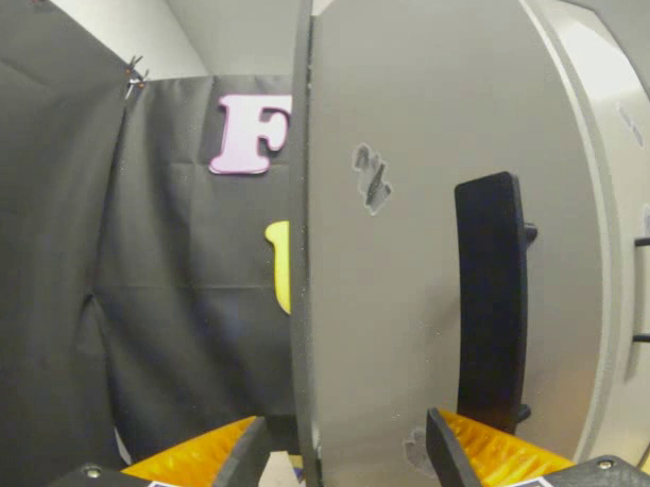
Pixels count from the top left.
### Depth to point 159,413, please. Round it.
0.77 m

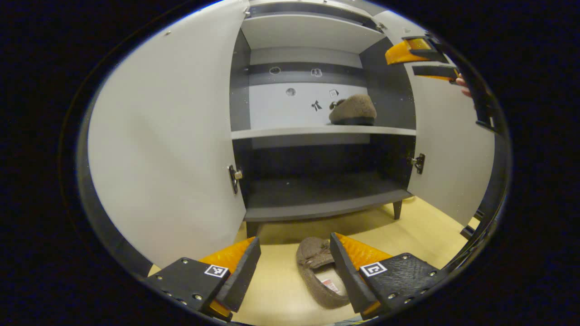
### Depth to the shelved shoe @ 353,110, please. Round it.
0.29 m

